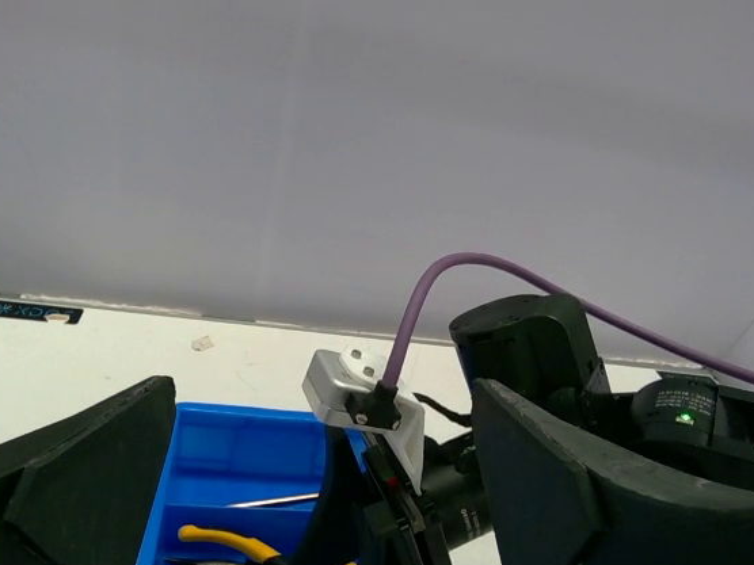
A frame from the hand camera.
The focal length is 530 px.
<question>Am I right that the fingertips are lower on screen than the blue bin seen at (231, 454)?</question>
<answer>no</answer>
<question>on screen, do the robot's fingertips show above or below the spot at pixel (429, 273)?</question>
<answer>below</answer>
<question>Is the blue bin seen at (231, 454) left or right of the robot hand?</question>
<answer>left</answer>
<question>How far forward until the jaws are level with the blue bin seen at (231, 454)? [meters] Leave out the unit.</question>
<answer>0.143</answer>
